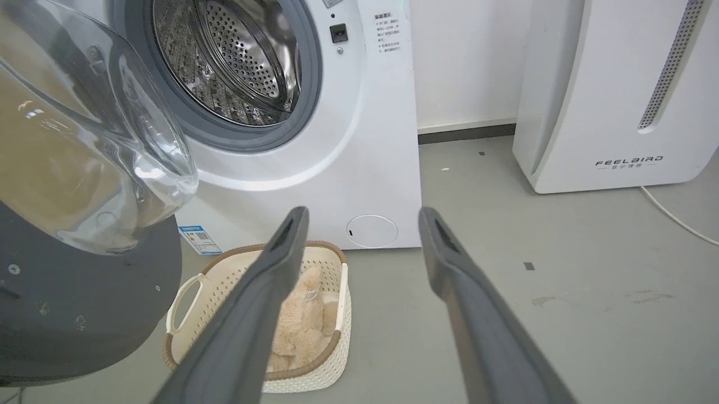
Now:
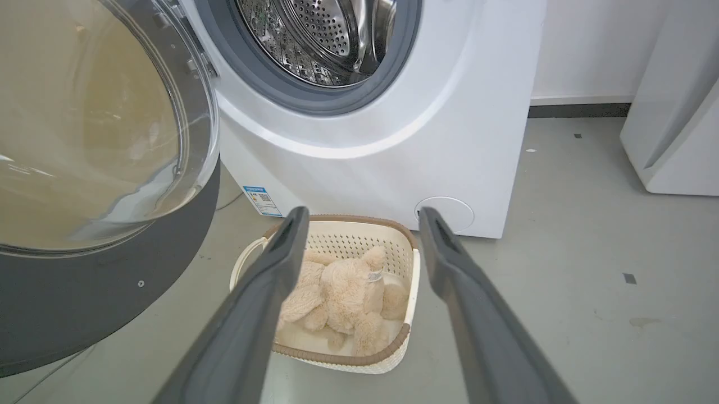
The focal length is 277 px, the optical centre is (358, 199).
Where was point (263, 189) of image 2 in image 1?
[199, 228]
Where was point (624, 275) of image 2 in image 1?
[524, 264]
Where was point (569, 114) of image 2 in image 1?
[474, 137]
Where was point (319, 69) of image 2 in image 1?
[251, 110]
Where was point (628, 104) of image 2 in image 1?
[514, 124]
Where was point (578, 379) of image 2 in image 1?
hidden
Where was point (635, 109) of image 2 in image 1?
[518, 128]
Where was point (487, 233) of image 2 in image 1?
[410, 243]
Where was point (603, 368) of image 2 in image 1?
hidden
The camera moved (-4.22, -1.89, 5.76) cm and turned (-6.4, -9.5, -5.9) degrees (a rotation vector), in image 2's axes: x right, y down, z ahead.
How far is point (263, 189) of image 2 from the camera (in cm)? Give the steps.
Same point in image 1: (199, 228)
Lens distortion: small
Corrected for the turn = (199, 228) rotated by (6.4, 9.5, 5.9) degrees = (255, 183)
Shift in x = 255 - 263 = -8 px, too small to triangulate
Depth ≈ 68.4 cm
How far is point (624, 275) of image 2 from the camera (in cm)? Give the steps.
Same point in image 1: (524, 264)
Lens distortion: too large to triangulate
Depth ≈ 48.1 cm
